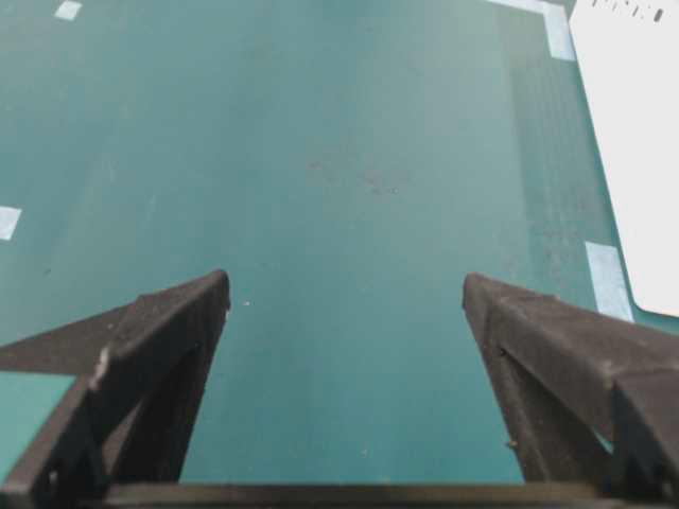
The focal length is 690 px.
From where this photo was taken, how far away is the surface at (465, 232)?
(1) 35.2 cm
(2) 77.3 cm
1
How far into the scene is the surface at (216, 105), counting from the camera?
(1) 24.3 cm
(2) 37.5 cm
2
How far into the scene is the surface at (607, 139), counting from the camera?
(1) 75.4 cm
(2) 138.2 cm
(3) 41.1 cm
3
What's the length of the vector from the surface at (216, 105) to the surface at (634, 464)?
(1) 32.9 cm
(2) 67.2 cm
1
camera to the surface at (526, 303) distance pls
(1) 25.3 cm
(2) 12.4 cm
2
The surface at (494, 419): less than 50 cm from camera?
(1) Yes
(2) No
1
